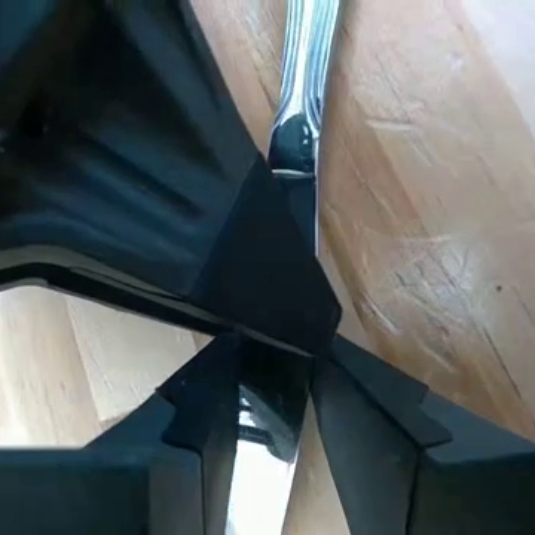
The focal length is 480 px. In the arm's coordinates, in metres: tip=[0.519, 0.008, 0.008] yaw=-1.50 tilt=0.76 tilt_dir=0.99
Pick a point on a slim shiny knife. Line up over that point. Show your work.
Slim shiny knife: at (274, 391)
Spot straight below the gripper: (281, 356)
Error right in the image: about 0.003 m
Error up in the image: about -0.006 m
Image right, in the arm's axes = (cos(yaw), sin(yaw)) = (cos(-1.50), sin(-1.50)) = (0.071, -0.997)
Image up, in the arm's axes = (-sin(yaw), cos(yaw)) = (0.997, 0.071)
Move = error right * image right + error up * image up = 0.003 * (0.071, -0.997) + (-0.006) * (0.997, 0.071) = (-0.006, -0.003) m
New position = tip + move = (0.519, 0.008) + (-0.006, -0.003) = (0.513, 0.005) m
Distance to move = sqrt((-0.006)^2 + (-0.003)^2) = 0.007 m
Lined up already (within 0.02 m)? 0.007 < 0.02, so yes
